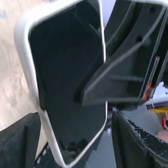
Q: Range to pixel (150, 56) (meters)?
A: 0.205 meters
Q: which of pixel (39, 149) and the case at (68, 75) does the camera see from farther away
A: Pixel (39, 149)
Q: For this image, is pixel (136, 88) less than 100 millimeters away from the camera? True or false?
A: False
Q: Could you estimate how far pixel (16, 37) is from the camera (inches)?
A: 4.5 inches
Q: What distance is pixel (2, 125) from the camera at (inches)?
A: 13.4 inches
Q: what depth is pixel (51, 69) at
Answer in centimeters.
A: 13.7 centimeters
